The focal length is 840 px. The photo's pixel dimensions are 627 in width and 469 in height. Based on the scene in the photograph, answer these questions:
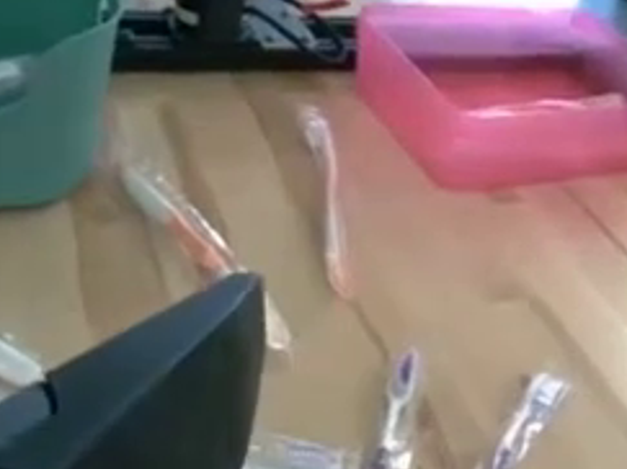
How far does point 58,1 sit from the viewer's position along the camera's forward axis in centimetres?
59.1

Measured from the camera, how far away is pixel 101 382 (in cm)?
7.8

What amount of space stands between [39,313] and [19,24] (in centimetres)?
24.1

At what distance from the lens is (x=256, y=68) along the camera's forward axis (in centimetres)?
70.6

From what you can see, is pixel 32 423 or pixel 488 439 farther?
pixel 488 439

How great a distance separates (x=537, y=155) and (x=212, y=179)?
9.30 inches

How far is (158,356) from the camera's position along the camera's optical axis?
0.08 meters

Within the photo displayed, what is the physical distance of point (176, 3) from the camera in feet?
2.30

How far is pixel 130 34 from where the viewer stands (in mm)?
675

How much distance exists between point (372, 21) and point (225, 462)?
2.046 feet

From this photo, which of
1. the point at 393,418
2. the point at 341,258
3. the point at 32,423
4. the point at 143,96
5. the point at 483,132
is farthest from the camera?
the point at 143,96

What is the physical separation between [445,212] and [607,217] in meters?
0.13

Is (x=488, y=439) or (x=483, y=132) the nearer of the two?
(x=488, y=439)

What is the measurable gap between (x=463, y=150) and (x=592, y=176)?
5.35 inches

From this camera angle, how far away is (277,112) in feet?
2.15

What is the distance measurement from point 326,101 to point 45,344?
1.063 feet

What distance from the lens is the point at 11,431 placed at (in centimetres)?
7.1

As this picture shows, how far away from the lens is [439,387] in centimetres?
44.6

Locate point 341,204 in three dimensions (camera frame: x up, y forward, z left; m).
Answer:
(0.020, 0.568, -0.021)

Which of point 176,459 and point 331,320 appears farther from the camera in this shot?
point 331,320

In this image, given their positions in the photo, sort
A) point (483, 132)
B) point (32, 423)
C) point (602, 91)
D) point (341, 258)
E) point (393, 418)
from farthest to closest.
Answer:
point (602, 91), point (483, 132), point (341, 258), point (393, 418), point (32, 423)

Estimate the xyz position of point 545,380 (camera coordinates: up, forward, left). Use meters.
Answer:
(-0.079, 0.450, -0.127)

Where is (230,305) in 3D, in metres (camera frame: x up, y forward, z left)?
(-0.008, 0.096, 0.009)
